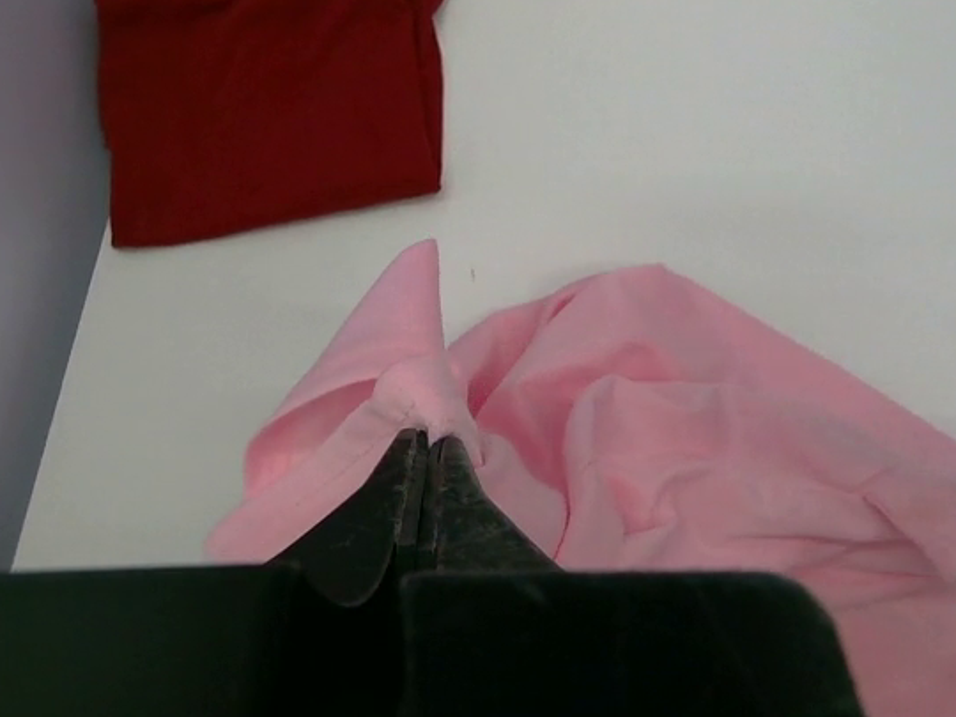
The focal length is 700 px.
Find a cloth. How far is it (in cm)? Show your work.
Position in the image: (271, 75)
Edges: (99, 104), (441, 72)
Span in pixels = √((441 - 99)² + (104 - 72)²) = 343 px
Physical span ≈ 25.2 cm
Distance = focal length · physical span / span in pixels = 700 · 25.2 / 343 = 51.4 cm
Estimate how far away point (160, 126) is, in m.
0.497
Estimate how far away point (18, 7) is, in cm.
44.7
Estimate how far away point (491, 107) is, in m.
0.486
